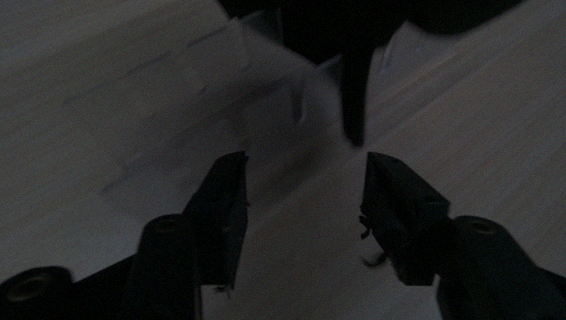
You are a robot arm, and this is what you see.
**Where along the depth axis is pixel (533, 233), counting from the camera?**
19.2 cm

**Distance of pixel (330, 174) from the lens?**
21.8 cm

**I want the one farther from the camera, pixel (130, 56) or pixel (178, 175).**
pixel (130, 56)

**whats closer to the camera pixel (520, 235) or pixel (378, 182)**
pixel (378, 182)

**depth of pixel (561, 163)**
21.7 cm

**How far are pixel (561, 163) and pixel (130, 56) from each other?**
37.4 cm

